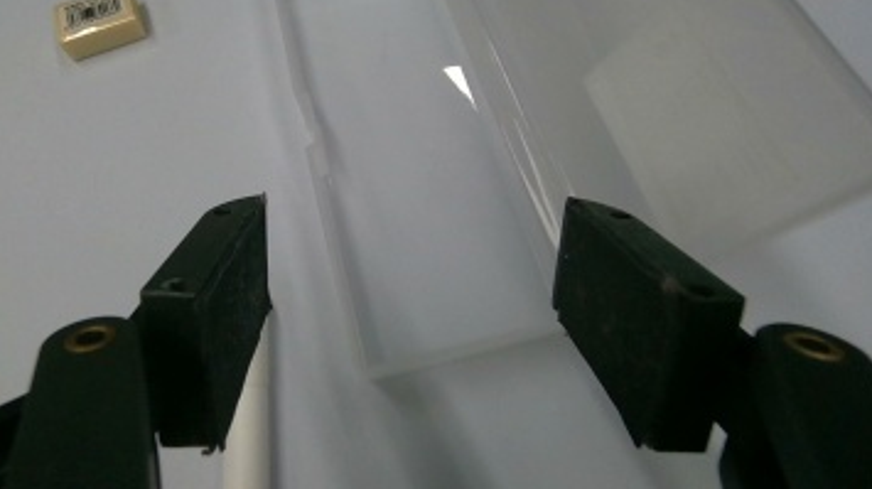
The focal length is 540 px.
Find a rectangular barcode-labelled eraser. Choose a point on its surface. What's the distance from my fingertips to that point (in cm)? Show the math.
Where the fingertips would meet: at (402, 225), depth: about 11.2 cm
Rectangular barcode-labelled eraser: at (99, 23), depth: about 21.7 cm
Ahead = object depth - fingertip depth = 21.7 - 11.2 = 10.5 cm
Right of the fingertips: about -11.5 cm
Down from the fingertips: about -7.6 cm
Distance = sqrt(ahead^2 + right^2 + down^2) = sqrt(10.5^2 + (-11.5)^2 + (-7.6)^2) = 17.3 cm
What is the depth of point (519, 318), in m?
0.164
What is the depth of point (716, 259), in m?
0.167
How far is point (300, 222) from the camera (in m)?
0.184
